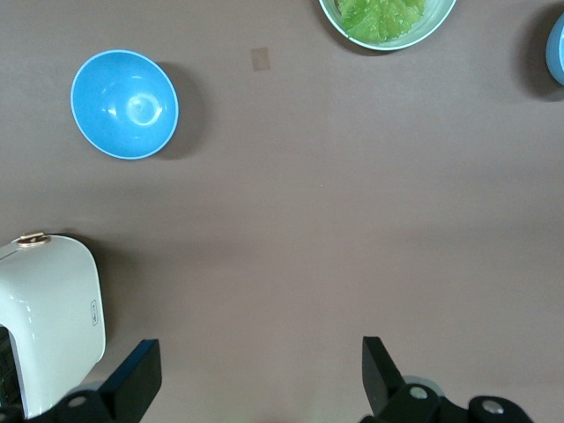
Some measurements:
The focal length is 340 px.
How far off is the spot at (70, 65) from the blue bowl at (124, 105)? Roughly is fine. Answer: ~9 centimeters
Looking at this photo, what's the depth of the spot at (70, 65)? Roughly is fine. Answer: ~47 centimeters
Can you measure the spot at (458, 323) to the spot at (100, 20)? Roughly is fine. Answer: ~74 centimeters
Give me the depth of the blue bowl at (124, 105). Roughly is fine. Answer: ~48 centimeters
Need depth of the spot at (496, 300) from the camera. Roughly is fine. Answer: ~59 centimeters
